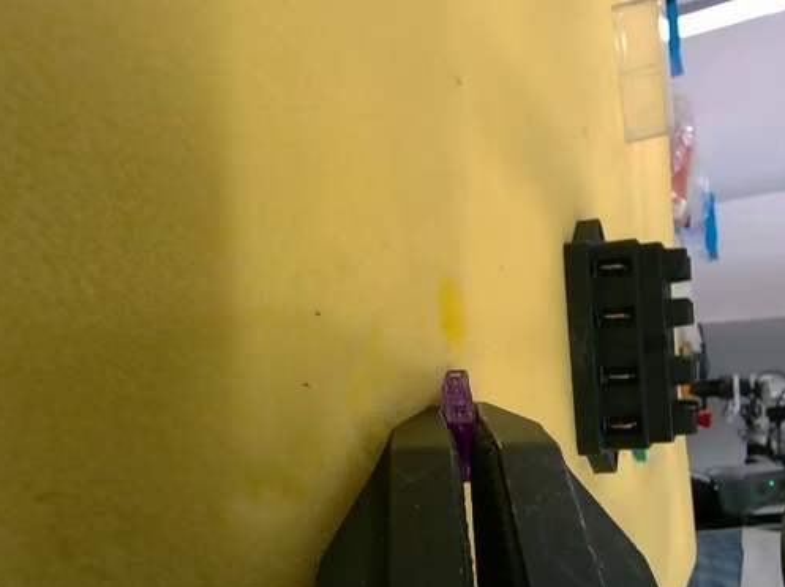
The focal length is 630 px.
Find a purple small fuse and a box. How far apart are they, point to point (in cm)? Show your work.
Purple small fuse: at (455, 396), depth ≈ 9.9 cm
Box: at (626, 363), depth ≈ 18.7 cm
Difference across the image ≈ 6.0 cm
Depth difference = 18.7 - 9.9 = 8.8 cm
Distance = sqrt(difference across the image^2 + depth difference^2) = sqrt(6.0^2 + 8.8^2) = 10.7 cm
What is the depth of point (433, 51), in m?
0.119
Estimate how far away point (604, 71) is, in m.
0.289
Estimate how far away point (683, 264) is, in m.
0.192
